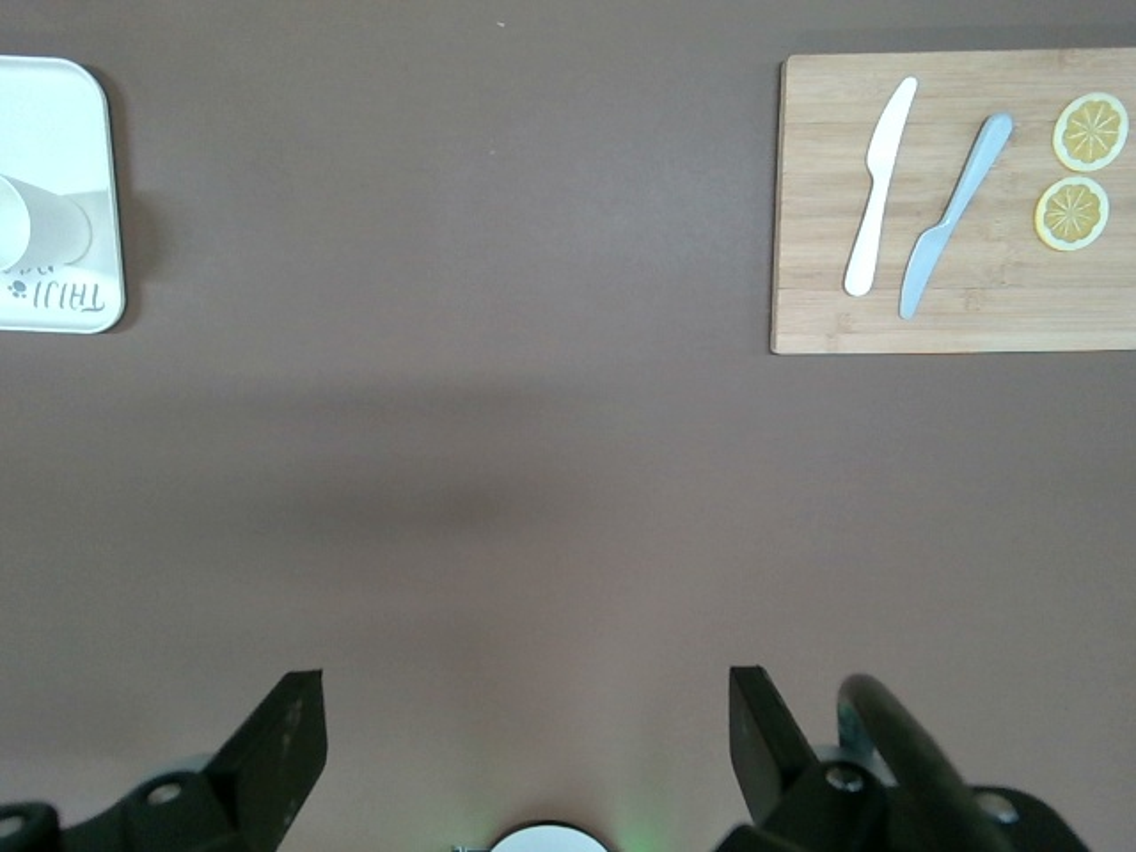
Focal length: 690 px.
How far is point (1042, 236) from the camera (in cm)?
57.3
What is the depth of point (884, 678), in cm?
66.2
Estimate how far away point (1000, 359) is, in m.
0.601
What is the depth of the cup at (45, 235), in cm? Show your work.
True size: about 5.9 cm
Edges: (45, 190), (45, 265)
Size in pixels = 265 - 190 = 75 px
Distance = focal length * true size / size in pixels = 690 * 5.9 / 75 = 54.3 cm
